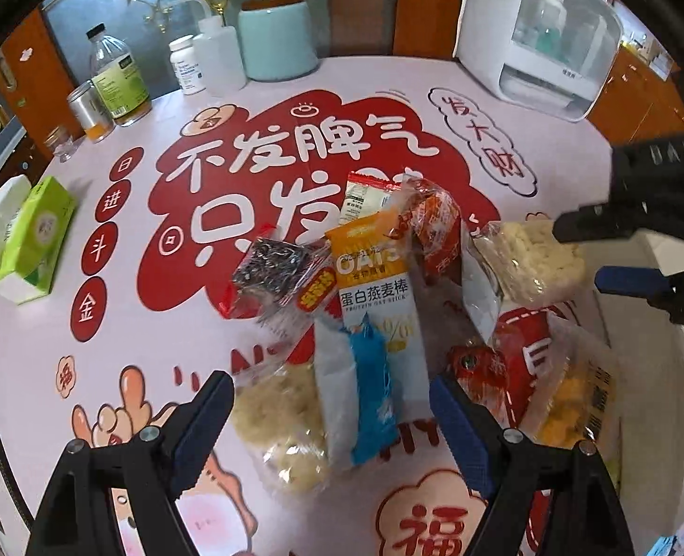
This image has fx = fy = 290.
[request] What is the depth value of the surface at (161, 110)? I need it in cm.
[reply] Close to 33.6 cm.
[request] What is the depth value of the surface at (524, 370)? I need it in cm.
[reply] Close to 17.3 cm.
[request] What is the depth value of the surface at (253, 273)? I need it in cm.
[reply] Close to 17.7 cm.
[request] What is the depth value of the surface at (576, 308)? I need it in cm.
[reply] Close to 19.6 cm.
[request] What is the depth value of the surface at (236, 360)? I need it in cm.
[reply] Close to 17.5 cm.
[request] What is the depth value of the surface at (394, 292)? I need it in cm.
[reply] Close to 15.4 cm.
